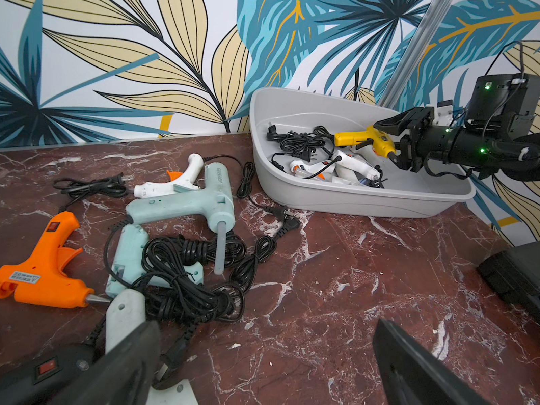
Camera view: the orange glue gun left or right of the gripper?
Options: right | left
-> left
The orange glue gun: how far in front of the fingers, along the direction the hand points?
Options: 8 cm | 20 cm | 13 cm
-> 13 cm
